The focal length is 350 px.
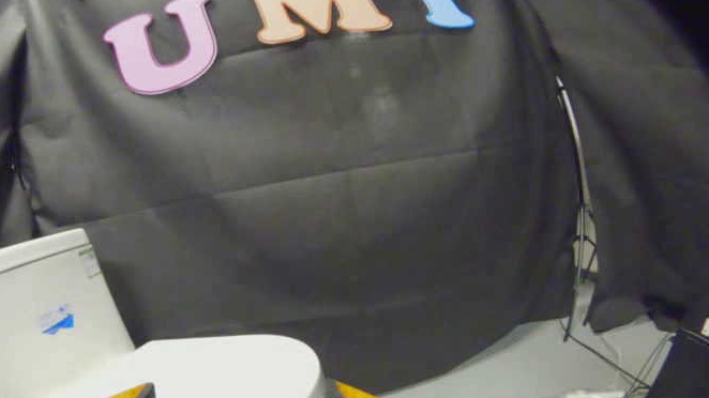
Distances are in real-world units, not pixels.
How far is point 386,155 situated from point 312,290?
389mm

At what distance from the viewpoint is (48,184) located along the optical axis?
0.65 m

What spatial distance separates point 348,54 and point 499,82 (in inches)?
16.05

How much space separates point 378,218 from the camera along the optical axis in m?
0.79

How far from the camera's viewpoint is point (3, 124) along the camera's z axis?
563 mm

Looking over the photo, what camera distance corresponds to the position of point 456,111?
2.684ft

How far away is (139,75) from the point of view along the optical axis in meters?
0.71

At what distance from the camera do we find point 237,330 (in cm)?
75.1

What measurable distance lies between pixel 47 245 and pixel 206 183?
0.38 m

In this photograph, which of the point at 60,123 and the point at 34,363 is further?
the point at 60,123

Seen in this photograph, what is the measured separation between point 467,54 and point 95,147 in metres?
1.00

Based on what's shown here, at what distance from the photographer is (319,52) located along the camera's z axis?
0.77 metres

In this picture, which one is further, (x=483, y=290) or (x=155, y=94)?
(x=483, y=290)

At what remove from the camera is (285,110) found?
756mm

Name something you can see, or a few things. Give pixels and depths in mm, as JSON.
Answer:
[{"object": "tank", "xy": [29, 317], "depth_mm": 344}, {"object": "pale floor", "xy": [473, 381], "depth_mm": 794}, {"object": "black cloth wall", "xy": [302, 178], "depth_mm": 760}]

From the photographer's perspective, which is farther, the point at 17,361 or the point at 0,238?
the point at 0,238

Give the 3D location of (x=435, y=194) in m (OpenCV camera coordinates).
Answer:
(0.191, -0.018, 0.811)

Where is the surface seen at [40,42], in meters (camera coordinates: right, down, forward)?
(-0.850, -0.627, 0.638)
